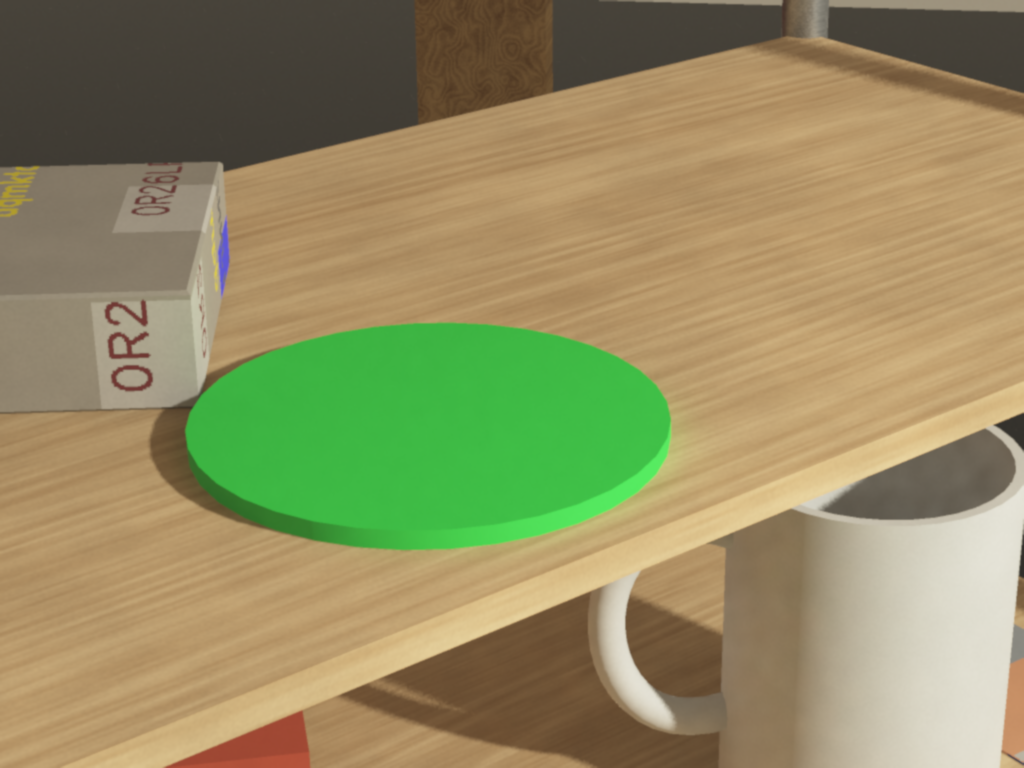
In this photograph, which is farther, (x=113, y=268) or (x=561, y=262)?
(x=561, y=262)

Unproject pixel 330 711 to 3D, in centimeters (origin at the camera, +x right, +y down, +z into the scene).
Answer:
(-5.3, 9.5, 62.3)

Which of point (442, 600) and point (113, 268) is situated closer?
point (442, 600)

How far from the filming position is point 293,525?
389 millimetres

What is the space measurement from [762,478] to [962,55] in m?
3.783

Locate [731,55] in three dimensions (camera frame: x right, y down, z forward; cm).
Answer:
(7.0, -10.4, 67.8)

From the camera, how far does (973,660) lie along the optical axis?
53.7 centimetres

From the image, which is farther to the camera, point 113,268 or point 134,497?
point 113,268

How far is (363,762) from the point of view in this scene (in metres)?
0.599

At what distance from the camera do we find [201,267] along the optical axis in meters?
0.452

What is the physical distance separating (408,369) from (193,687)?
12.0 cm

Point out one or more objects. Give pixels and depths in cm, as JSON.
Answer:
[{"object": "mug", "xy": [857, 622], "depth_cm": 52.6}]

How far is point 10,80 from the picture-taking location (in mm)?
3977

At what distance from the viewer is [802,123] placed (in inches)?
24.10

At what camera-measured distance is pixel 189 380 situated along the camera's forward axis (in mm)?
437

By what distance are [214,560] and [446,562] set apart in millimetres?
42

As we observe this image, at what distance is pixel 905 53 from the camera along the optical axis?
4.067 m

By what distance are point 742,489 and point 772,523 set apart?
127mm
